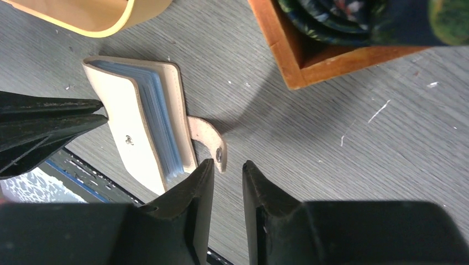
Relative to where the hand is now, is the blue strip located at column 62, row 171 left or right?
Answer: left
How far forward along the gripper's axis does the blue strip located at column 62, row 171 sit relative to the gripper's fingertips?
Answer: 10.3 cm
